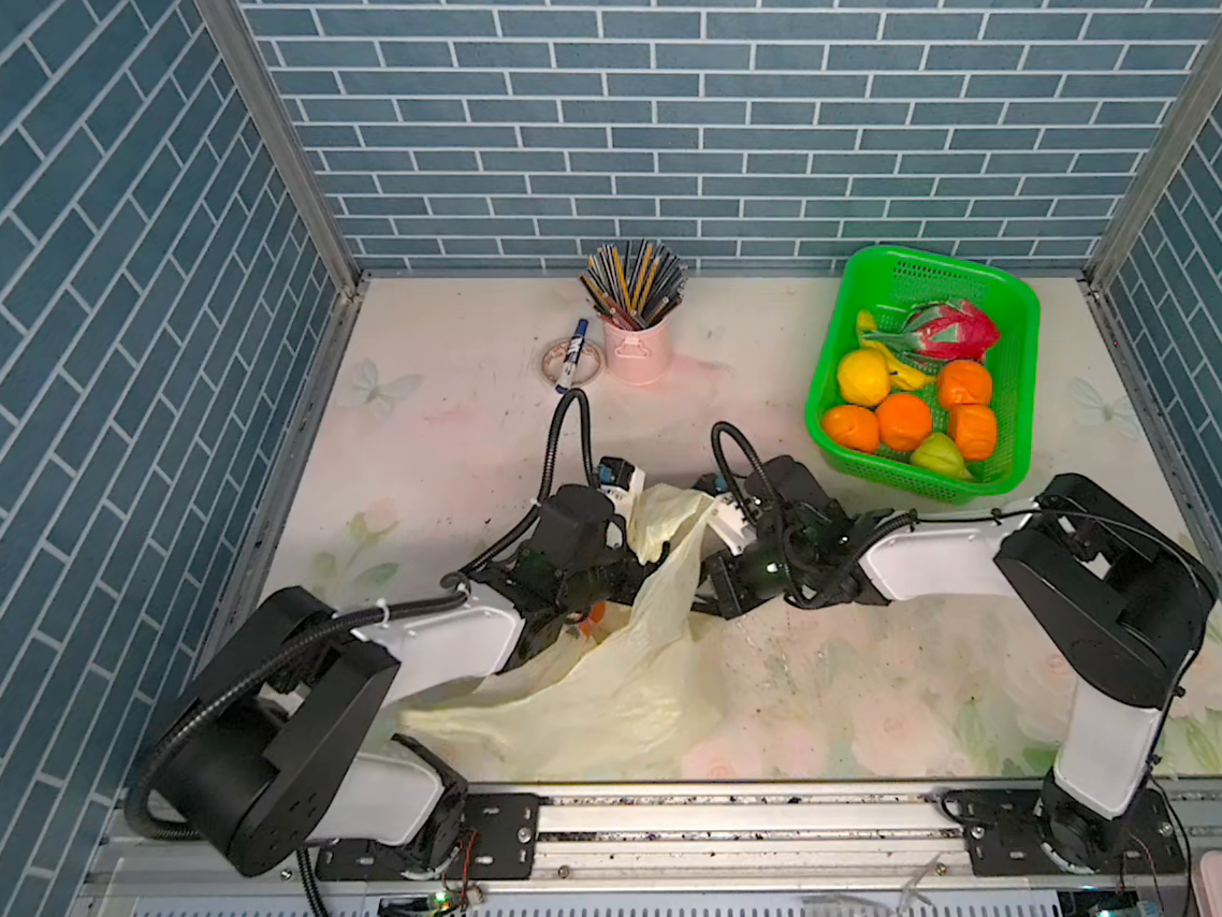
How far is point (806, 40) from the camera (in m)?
0.971
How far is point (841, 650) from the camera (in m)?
0.871
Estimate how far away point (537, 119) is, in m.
1.057
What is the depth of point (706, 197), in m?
1.155
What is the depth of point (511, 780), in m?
0.782
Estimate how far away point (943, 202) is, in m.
1.169
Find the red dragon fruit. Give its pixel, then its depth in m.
(944, 330), 1.065 m
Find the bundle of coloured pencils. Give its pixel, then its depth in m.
(636, 286), 1.056 m
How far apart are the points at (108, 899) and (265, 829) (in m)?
0.506
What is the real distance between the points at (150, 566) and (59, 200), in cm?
37.6
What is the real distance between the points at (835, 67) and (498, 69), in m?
0.427
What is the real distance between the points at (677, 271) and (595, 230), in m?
0.258
